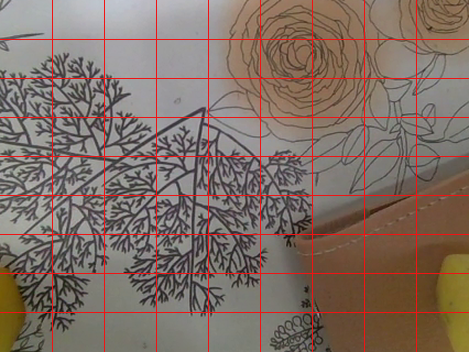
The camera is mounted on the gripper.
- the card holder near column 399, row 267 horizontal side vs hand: right
